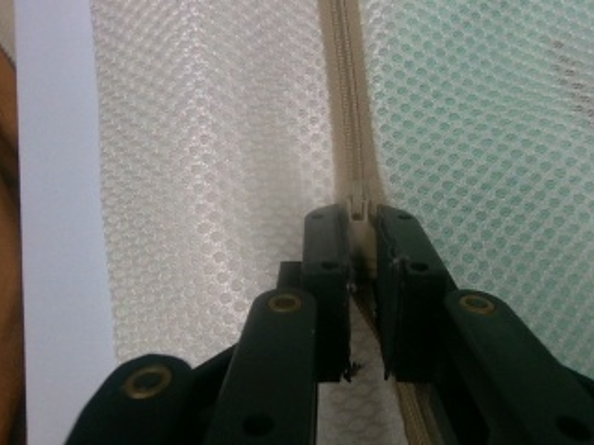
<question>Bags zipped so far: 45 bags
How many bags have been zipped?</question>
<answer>45 bags</answer>
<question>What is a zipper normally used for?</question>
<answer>Opening and closing fabric</answer>
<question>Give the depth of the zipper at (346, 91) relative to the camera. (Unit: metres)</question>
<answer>0.107 m.</answer>
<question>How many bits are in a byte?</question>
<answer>Eight</answer>
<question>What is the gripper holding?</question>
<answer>The zipper's pull</answer>
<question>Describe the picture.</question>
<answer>A black gripper is at a tan zipper on a white mesh fabric item, part of which looks pale green.</answer>
